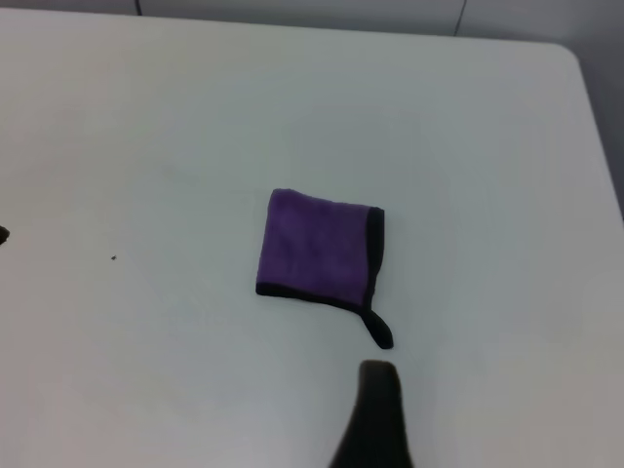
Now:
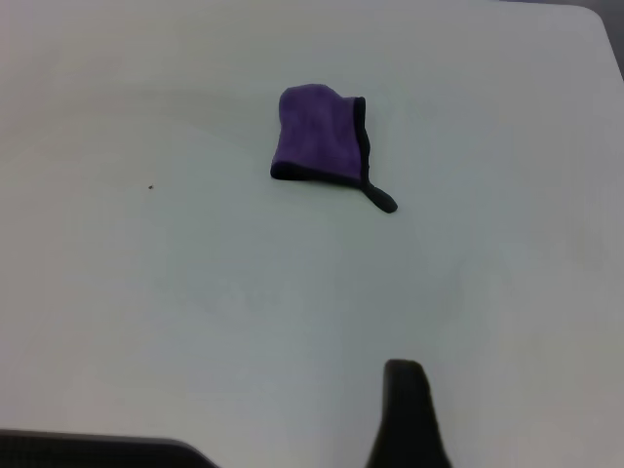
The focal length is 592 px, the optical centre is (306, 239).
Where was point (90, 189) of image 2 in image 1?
[51, 262]
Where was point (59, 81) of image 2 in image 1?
[16, 133]
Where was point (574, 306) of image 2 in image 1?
[541, 388]
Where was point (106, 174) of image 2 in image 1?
[68, 243]
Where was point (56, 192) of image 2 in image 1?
[15, 266]
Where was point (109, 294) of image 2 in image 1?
[73, 384]
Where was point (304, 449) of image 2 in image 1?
out of view
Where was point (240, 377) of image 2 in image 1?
out of view
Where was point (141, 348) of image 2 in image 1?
[107, 445]
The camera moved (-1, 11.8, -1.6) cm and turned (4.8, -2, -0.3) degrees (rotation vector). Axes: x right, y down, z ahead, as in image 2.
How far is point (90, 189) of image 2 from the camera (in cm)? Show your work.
Match in image 1: (51, 262)
Lens distortion: small
Corrected for the turn = (51, 262) rotated by (-4.8, 2, 0.3) degrees = (73, 310)
Disparity in y = 310 - 189 = 121 px
Pixels from centre = 310 - 239 = 71 px
Depth = (focal length × move down - pixels from centre × move ahead) / disparity = (592 × 11.8 - 71 × (-1.6)) / 121 = (6985.6 - (-113.6)) / 121 = 7099.2 / 121 = 58.7 cm
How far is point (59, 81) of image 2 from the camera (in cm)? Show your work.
Match in image 1: (16, 133)
Lens distortion: small
Corrected for the turn = (16, 133) rotated by (-4.8, 2, 0.3) degrees = (45, 183)
Disparity in y = 183 - 81 = 102 px
Pixels from centre = 183 - 239 = -56 px
Depth = (focal length × move down - pixels from centre × move ahead) / disparity = (592 × 11.8 - (-56) × (-1.6)) / 102 = (6985.6 - 89.6) / 102 = 6896 / 102 = 67.6 cm
